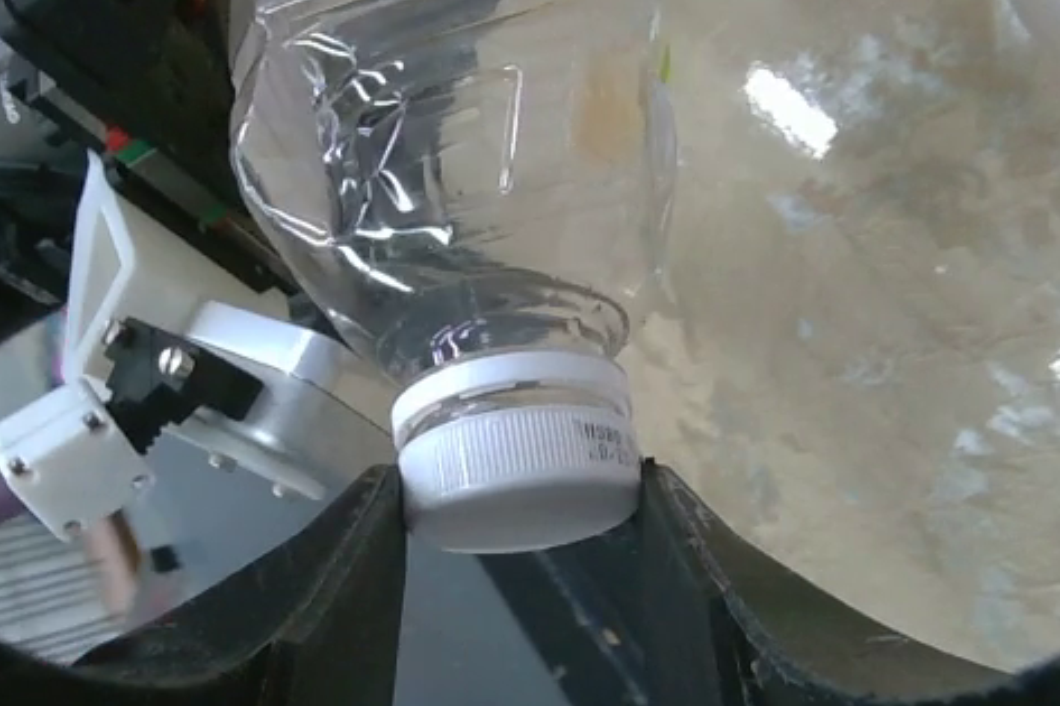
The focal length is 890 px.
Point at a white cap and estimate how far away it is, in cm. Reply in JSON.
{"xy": [530, 478], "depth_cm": 13.2}
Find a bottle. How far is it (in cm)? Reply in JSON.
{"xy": [456, 153], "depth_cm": 13.5}
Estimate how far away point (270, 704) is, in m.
0.069
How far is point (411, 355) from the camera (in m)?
0.144
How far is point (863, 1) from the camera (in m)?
0.326
